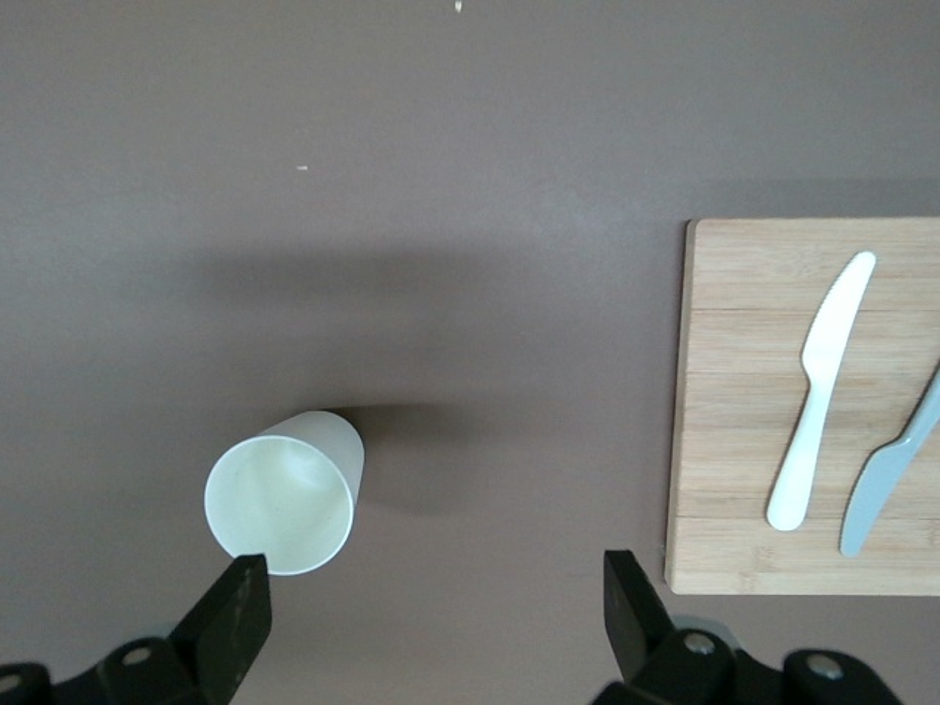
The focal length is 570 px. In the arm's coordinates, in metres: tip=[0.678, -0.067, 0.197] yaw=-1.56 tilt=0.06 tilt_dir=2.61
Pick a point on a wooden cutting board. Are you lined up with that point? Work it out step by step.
Wooden cutting board: at (758, 275)
Spot straight below the gripper: (462, 398)
Error right in the image ≈ 0.173 m
Error up in the image ≈ 0.075 m
Image right, in the arm's axes = (cos(yaw), sin(yaw)) = (cos(-1.56), sin(-1.56)) = (0.011, -1.000)
Image up, in the arm's axes = (-sin(yaw), cos(yaw)) = (1.000, 0.011)
Move = error right × image right + error up × image up = 0.173 × (0.011, -1.000) + 0.075 × (1.000, 0.011) = (0.077, -0.172) m
Target = tip + move = (0.678, -0.067) + (0.077, -0.172) = (0.755, -0.239) m
Distance to move = √(0.077² + (-0.172)²) = 0.188 m
Lined up (within 0.02 m)? 0.188 ≥ 0.02, so no
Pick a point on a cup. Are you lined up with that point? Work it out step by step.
Cup: at (282, 491)
Spot straight below the gripper: (462, 398)
Error right in the image ≈ -0.110 m
Error up in the image ≈ -0.052 m
Image right, in the arm's axes = (cos(yaw), sin(yaw)) = (cos(-1.56), sin(-1.56)) = (0.011, -1.000)
Image up, in the arm's axes = (-sin(yaw), cos(yaw)) = (1.000, 0.011)
Move = error right × image right + error up × image up = -0.110 × (0.011, -1.000) + (-0.052) × (1.000, 0.011) = (-0.053, 0.109) m
Target = tip + move = (0.678, -0.067) + (-0.053, 0.109) = (0.625, 0.042) m
Distance to move = √((-0.053)² + 0.109²) = 0.121 m
Lined up (within 0.02 m)? 0.121 ≥ 0.02, so no
